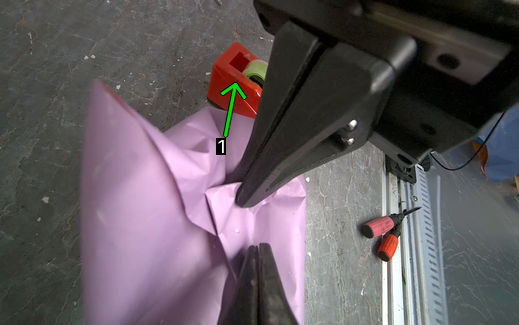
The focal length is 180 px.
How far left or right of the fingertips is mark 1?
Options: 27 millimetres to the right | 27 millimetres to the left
27 millimetres to the left
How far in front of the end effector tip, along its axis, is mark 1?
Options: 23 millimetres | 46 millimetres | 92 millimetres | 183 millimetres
183 millimetres
